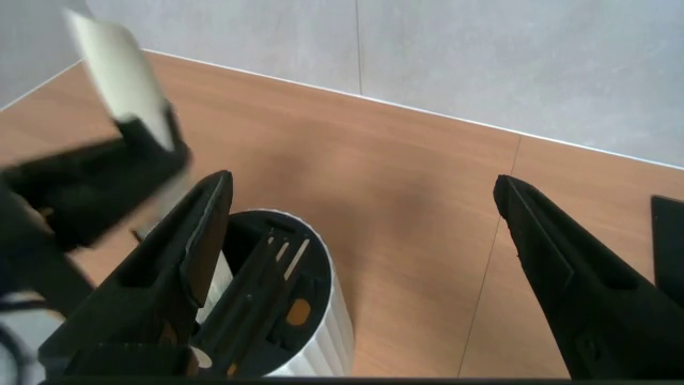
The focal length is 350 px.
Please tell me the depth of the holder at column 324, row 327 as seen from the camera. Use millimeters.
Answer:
252 millimeters
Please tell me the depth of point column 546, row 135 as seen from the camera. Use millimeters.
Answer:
636 millimeters
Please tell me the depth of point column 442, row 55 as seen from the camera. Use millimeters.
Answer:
612 millimeters
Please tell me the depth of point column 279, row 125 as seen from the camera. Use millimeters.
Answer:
740 millimeters
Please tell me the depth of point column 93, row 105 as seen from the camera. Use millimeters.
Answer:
871 millimeters
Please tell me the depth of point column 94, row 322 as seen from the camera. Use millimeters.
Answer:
63 millimeters
